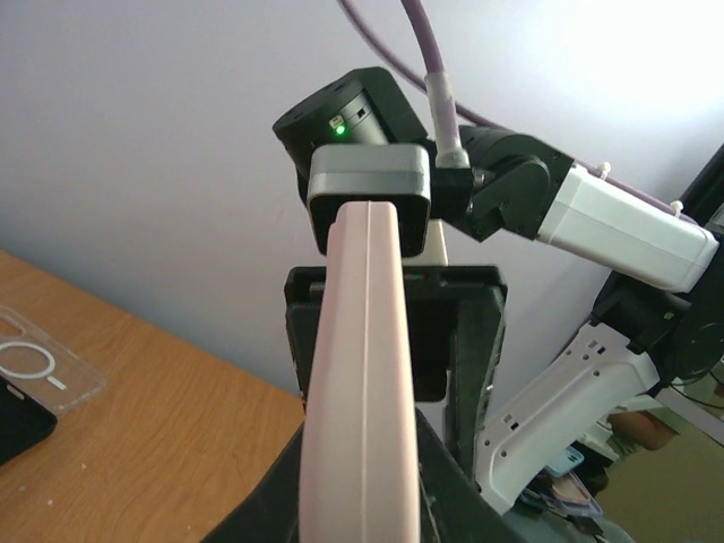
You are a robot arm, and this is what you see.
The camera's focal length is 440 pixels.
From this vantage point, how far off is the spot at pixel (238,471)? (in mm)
roughly 477 mm
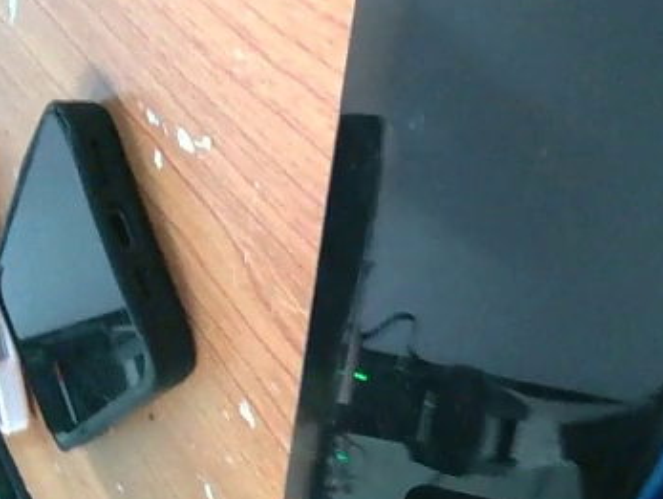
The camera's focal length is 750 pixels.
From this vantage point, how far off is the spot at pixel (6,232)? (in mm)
roughly 265 mm
